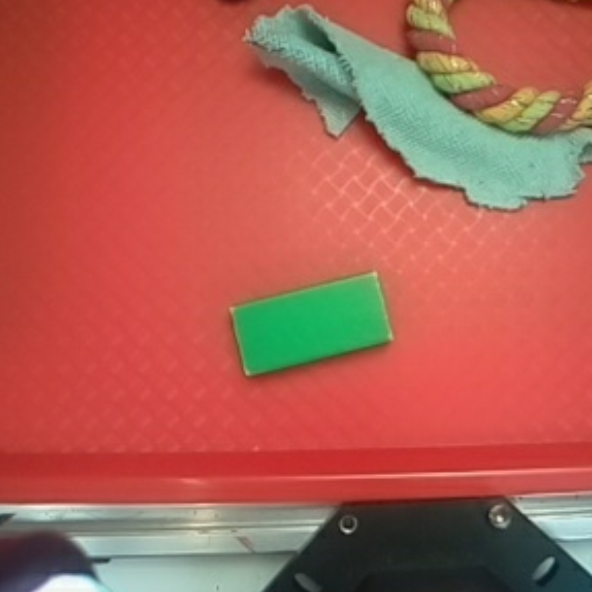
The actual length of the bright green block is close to 61 millimetres.
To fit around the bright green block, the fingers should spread 28 millimetres.
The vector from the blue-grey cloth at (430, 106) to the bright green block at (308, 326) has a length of 98 millimetres.
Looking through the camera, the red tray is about 274 millimetres away.
